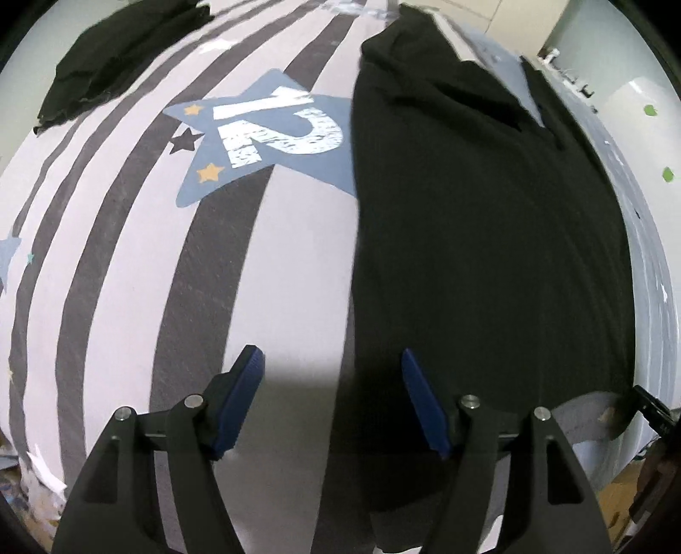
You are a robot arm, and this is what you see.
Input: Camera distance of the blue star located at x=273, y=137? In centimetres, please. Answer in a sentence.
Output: Seen from the camera, the blue star located at x=273, y=137 lies at a depth of 17.7 centimeters.
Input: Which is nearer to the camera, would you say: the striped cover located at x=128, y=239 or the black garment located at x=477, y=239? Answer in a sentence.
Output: Of the striped cover located at x=128, y=239 and the black garment located at x=477, y=239, nearest the camera position is the striped cover.
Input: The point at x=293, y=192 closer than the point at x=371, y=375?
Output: nope
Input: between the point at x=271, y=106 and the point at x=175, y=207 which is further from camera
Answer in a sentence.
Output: Of the pair the point at x=271, y=106 and the point at x=175, y=207, the one farther out is the point at x=271, y=106.
